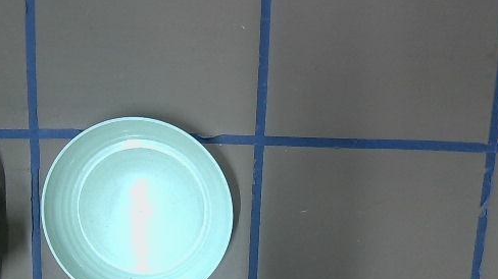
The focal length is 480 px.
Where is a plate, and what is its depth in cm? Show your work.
Location: (138, 200)
Opposite edges: (42, 211), (232, 211)
Size in pixels = 232 - 42 = 190 px
Actual size ≈ 19.7 cm
Depth = focal length * actual size / size in pixels = 480 * 19.7 / 190 = 49.8 cm
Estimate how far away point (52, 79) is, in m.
0.496
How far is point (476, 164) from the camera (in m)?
0.496
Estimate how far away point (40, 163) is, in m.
0.510
